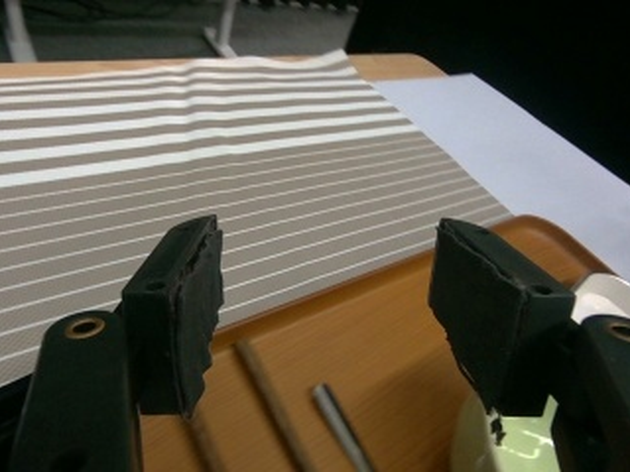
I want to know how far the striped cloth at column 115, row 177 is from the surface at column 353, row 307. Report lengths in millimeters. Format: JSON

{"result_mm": 177}

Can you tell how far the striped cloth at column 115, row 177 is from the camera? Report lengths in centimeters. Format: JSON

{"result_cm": 27.6}

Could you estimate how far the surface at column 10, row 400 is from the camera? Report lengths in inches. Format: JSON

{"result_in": 2.4}

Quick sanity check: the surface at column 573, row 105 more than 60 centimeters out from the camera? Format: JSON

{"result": true}

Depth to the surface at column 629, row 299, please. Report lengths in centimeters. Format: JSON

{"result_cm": 32.1}

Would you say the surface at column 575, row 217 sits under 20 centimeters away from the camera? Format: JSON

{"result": false}

